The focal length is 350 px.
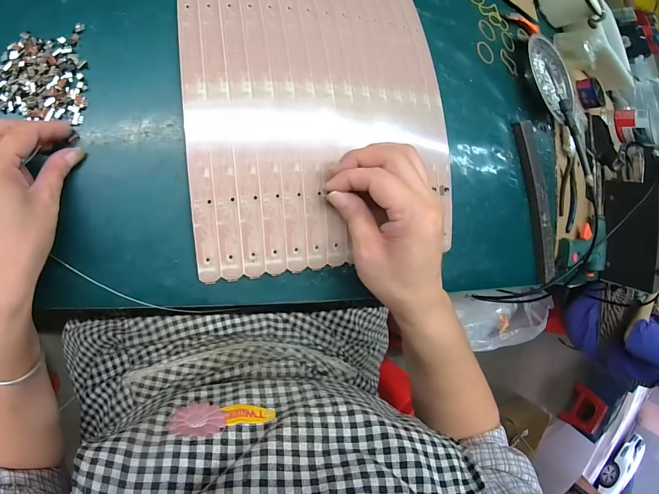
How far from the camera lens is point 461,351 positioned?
0.274 m

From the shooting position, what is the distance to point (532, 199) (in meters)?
0.396

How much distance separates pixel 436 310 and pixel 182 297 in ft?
0.629

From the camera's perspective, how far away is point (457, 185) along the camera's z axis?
341mm

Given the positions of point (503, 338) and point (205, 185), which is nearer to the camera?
point (205, 185)

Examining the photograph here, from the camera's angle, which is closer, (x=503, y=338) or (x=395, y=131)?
(x=395, y=131)

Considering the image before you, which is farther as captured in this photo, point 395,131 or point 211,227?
point 395,131

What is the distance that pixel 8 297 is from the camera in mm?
132

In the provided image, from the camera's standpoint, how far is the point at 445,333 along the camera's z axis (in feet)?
0.851

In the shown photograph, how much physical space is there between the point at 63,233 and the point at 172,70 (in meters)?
0.151

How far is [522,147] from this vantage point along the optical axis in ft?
1.235

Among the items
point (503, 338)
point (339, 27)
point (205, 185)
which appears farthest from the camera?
point (503, 338)

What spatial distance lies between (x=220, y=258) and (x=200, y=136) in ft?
0.302

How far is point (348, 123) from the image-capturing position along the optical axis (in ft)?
0.910

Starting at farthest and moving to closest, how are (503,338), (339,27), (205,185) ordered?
(503,338), (339,27), (205,185)

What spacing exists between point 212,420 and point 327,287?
0.143 meters

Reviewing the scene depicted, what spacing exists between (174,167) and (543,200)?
1.409ft

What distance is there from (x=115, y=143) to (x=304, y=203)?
151 mm

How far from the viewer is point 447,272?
34.3cm

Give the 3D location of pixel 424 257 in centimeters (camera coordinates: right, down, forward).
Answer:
(6.4, 0.6, 22.5)

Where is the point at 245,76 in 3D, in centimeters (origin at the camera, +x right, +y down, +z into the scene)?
(-5.8, -13.3, 23.9)

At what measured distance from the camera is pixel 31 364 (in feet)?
0.533

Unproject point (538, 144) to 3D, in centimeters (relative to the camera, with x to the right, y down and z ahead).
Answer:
(29.8, -14.1, 40.4)
